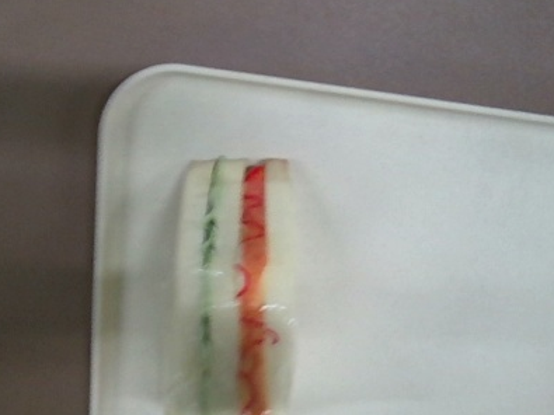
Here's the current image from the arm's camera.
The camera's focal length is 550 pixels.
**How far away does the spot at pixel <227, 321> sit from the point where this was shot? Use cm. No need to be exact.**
20 cm

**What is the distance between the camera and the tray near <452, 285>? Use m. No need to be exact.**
0.29 m

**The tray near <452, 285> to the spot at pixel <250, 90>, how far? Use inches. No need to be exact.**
6 in

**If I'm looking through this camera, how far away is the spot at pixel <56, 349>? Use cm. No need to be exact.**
28 cm

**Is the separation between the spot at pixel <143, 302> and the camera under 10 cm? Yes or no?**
no

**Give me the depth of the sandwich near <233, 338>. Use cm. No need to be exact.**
20 cm

